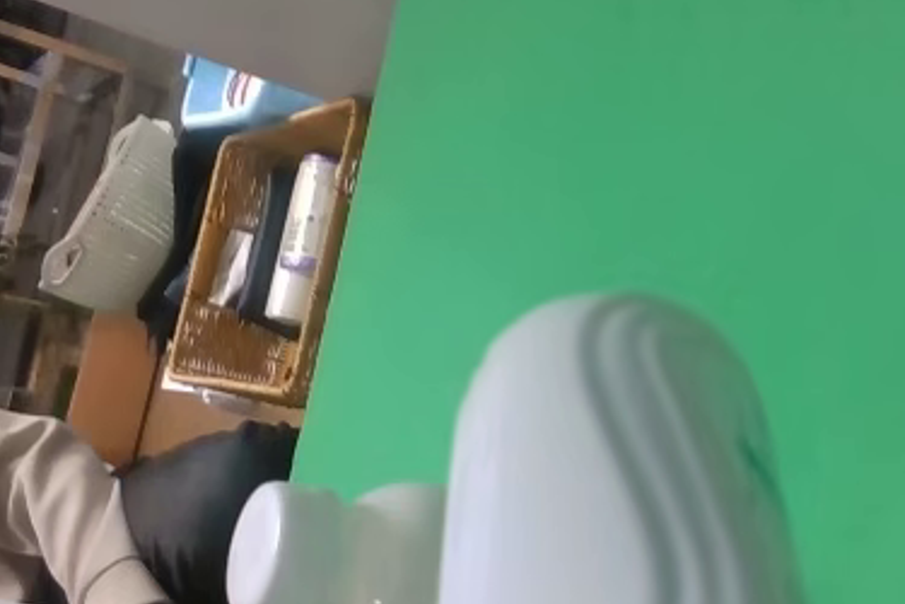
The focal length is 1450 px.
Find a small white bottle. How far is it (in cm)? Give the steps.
Position in the image: (290, 293)
Edges: (282, 320), (325, 156)
Size in pixels = √((325 − 282)² + (320 − 156)²) = 170 px
Actual size ≈ 15.8 cm
Depth = focal length × actual size / size in pixels = 1450 × 15.8 / 170 = 134.8 cm
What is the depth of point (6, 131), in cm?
366.3
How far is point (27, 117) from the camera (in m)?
3.686
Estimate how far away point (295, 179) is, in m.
1.423
